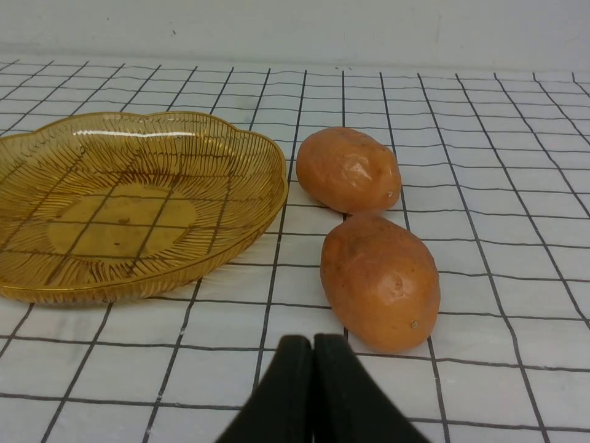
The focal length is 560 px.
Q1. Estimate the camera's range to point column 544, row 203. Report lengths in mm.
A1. 453

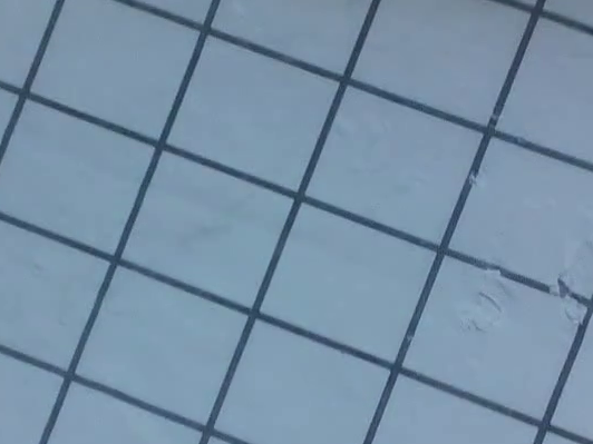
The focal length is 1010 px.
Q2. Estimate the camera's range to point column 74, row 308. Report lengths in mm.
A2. 323

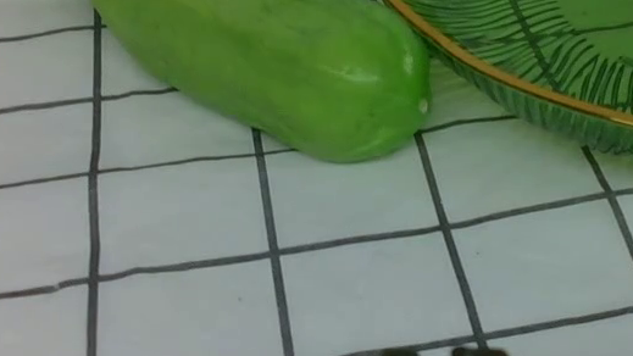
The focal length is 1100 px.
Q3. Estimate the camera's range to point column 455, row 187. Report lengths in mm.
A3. 323

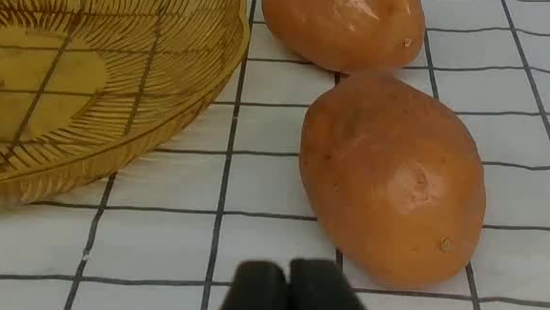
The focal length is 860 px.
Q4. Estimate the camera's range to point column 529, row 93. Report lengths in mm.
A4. 425

